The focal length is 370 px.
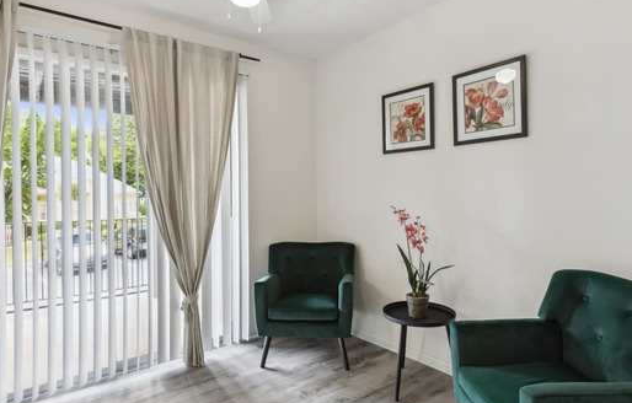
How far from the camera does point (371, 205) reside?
3.21 m

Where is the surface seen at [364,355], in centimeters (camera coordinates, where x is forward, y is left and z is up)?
(299, -39, -123)

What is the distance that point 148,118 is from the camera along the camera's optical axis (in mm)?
2607

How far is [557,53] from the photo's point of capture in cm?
209

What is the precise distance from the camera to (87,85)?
2490 mm

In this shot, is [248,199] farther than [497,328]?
Yes

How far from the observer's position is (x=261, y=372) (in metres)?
2.70

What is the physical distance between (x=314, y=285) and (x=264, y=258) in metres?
0.52

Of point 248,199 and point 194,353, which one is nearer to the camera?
point 194,353

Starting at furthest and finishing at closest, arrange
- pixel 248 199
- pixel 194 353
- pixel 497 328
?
pixel 248 199, pixel 194 353, pixel 497 328

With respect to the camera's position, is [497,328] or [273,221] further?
[273,221]

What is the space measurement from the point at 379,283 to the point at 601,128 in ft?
6.16

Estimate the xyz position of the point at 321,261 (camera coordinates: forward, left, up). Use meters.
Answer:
(3.25, -0.05, -0.52)

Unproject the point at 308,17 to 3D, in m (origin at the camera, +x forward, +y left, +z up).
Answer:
(2.82, 0.06, 1.39)

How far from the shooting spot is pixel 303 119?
11.9 feet

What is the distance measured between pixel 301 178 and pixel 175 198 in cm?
130

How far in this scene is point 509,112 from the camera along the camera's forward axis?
2282 millimetres

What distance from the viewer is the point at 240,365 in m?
2.83

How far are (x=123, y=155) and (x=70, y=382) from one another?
155cm

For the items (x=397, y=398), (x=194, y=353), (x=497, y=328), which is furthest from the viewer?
(x=194, y=353)

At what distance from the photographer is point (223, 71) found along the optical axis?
2990 millimetres

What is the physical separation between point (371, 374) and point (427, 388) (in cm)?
39

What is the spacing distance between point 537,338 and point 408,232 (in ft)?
3.42
